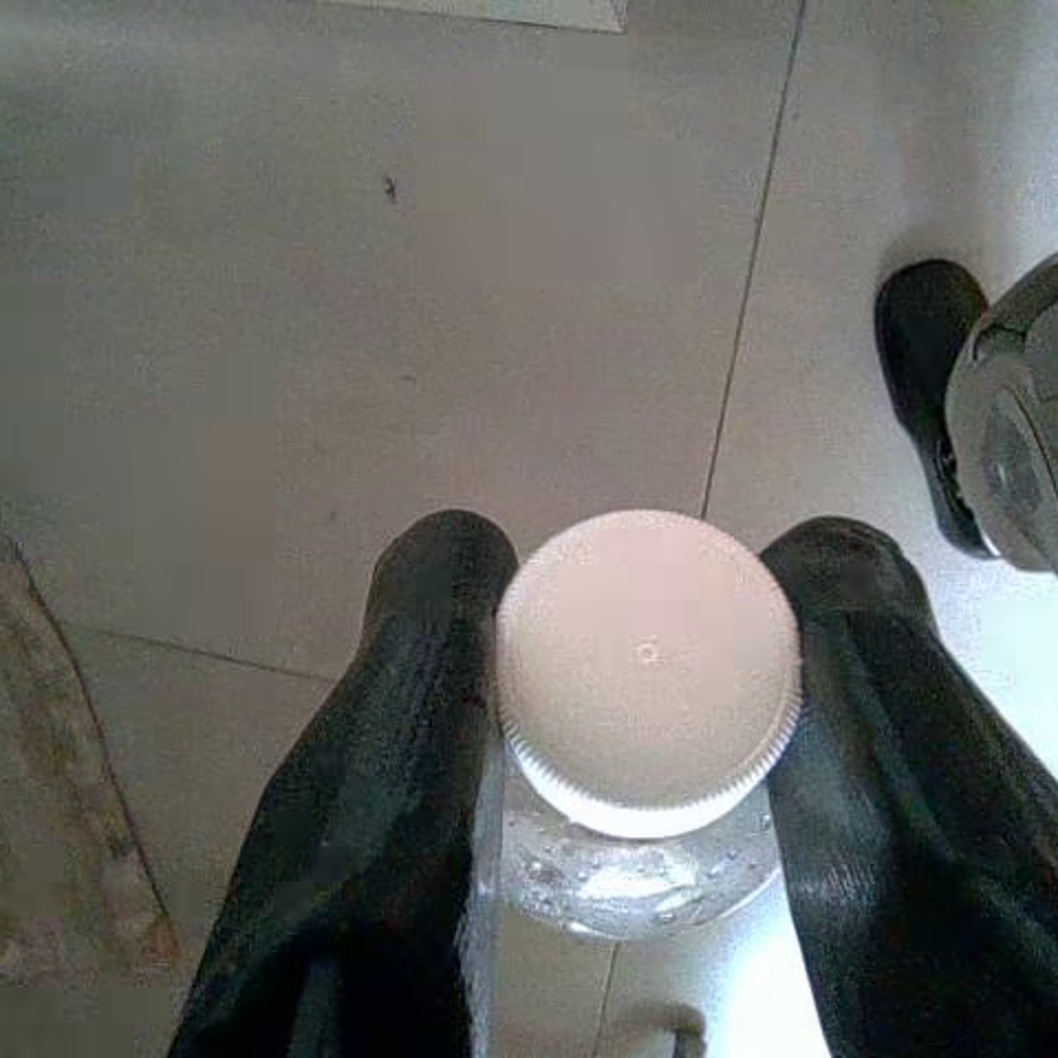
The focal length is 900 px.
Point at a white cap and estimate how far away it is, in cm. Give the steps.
Pixel: (649, 629)
Endpoints: (648, 512), (648, 836)
Span in the image = 836 - 512 = 324 px
Actual span ≈ 2.9 cm
Depth = focal length · actual span / span in the image = 900 · 2.9 / 324 = 8.1 cm
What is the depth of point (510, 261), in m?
0.611
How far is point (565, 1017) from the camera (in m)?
0.749
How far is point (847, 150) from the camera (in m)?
0.558
